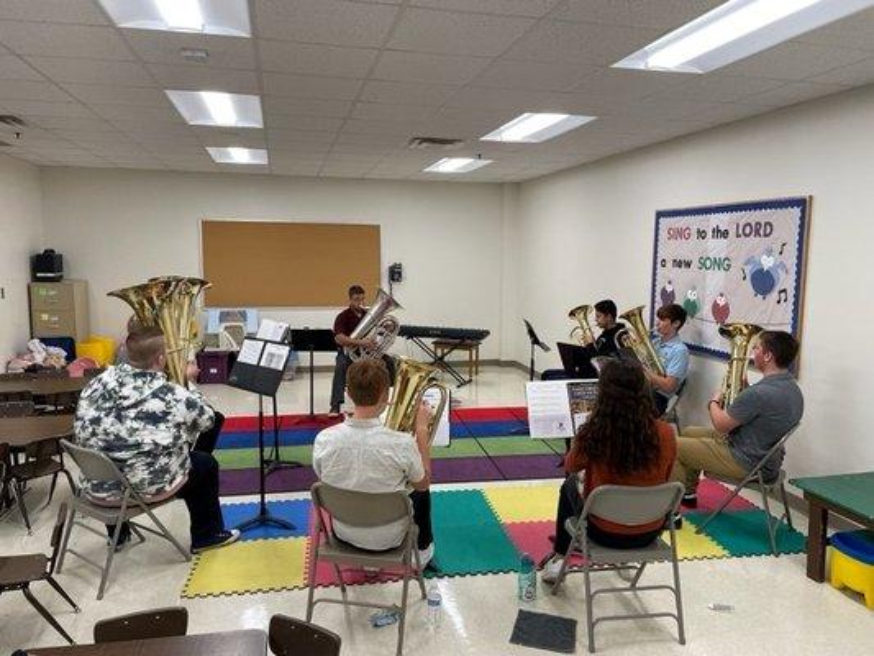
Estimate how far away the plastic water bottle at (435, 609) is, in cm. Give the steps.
Endpoints: (432, 584), (435, 629)
Physical size ≈ 23.4 cm
Size in pixels = √((435 - 432)² + (629 - 584)²) = 45 px
Focal length ≈ 620 px
Depth = focal length · physical size / size in pixels = 620 · 23.4 / 45 = 322.4 cm
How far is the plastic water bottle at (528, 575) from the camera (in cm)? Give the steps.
Endpoints: (527, 554), (527, 602)
Physical size ≈ 25.5 cm
Size in pixels = 602 - 554 = 48 px
Depth = focal length · physical size / size in pixels = 620 · 25.5 / 48 = 329.4 cm
